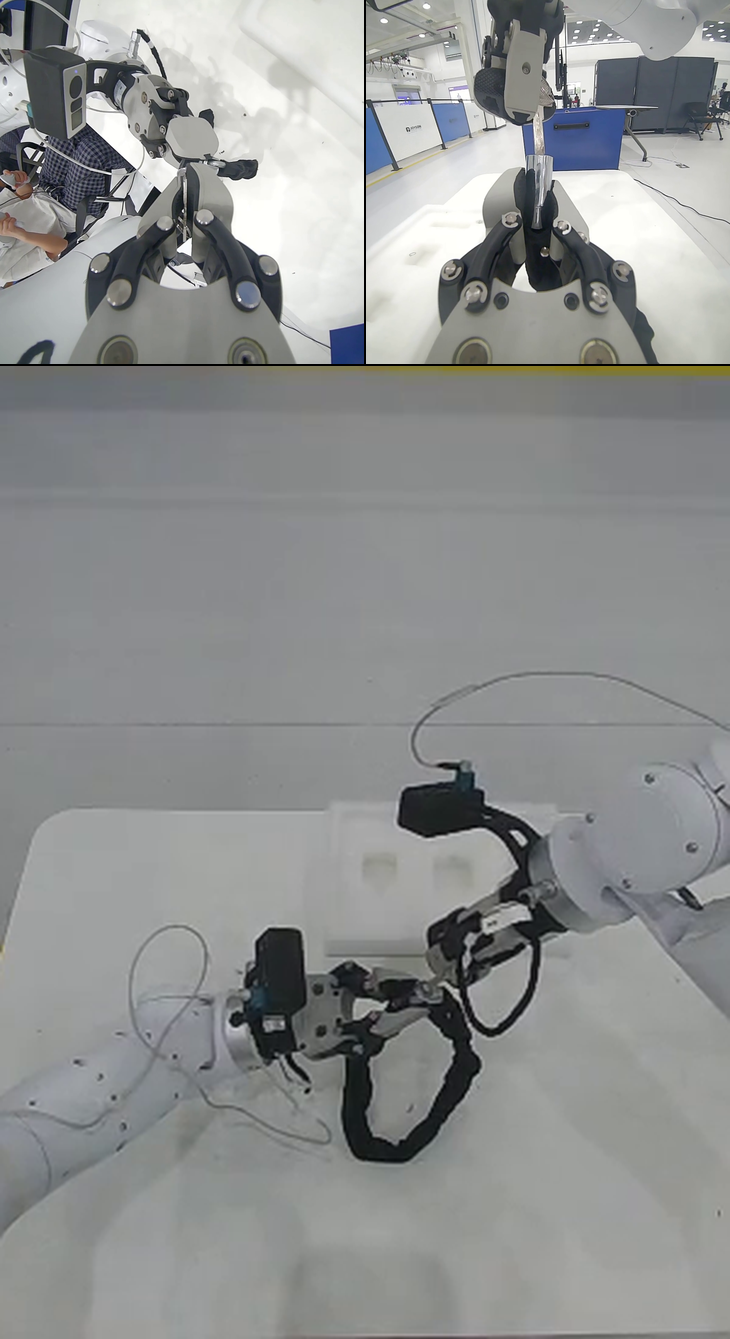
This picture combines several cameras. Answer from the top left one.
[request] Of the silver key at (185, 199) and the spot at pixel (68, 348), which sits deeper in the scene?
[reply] The spot at pixel (68, 348)
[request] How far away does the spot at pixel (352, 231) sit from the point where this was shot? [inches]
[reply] ~11.2 in
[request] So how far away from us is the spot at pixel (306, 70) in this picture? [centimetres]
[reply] ~20.2 cm
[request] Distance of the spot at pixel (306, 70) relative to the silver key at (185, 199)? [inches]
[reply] ~9.6 in
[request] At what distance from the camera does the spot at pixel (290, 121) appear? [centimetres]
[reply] ~26.6 cm
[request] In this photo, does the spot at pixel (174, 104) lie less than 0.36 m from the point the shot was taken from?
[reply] Yes
